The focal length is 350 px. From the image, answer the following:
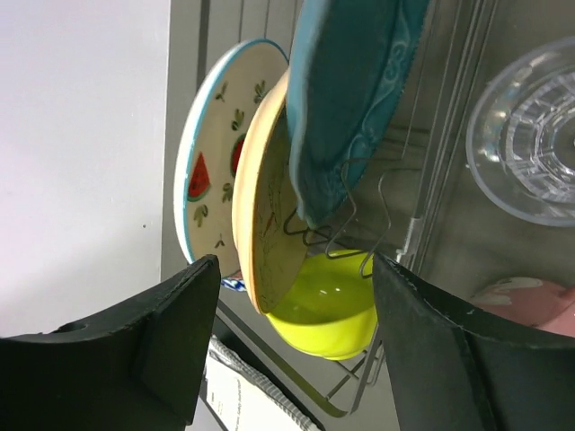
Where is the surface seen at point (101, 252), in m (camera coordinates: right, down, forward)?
(-0.379, 0.073, 0.691)

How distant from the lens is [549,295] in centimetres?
21.6

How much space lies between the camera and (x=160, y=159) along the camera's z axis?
2.317 feet

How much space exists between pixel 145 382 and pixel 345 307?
0.670ft

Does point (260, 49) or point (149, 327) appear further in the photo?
point (260, 49)

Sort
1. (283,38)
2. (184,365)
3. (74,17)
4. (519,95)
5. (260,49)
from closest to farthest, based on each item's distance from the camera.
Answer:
(184,365), (519,95), (260,49), (283,38), (74,17)

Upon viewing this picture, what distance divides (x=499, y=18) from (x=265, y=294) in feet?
0.861

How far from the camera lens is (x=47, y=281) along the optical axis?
25.29 inches

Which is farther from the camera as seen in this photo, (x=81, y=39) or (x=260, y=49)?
(x=81, y=39)

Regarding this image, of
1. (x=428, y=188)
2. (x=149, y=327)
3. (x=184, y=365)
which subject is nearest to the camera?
(x=149, y=327)

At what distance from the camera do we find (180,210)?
22.7 centimetres

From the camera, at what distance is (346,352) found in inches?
10.26

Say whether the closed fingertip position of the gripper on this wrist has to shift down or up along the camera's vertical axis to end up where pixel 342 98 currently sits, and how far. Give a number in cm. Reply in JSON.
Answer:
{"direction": "up", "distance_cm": 8.2}

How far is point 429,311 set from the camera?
0.084 metres

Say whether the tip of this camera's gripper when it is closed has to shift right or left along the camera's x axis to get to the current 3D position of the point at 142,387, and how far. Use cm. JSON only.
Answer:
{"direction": "left", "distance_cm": 3.4}

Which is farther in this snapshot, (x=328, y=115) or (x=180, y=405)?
(x=328, y=115)

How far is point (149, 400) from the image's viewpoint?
3.21 inches

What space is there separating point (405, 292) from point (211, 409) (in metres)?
0.685

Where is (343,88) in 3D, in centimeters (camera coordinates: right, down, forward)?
(2.7, -6.7, 18.5)

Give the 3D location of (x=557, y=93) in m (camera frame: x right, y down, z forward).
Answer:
(0.174, -0.080, 0.227)

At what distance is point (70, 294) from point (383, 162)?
0.655 m

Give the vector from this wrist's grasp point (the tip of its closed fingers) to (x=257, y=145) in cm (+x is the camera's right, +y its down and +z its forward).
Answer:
(-1.9, -5.7, 3.8)

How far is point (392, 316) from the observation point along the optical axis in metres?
0.115

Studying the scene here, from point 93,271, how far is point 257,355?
0.392 meters

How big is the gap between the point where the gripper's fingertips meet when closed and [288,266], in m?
0.159

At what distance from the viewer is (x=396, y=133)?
1.045 ft

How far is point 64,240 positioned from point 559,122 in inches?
28.72
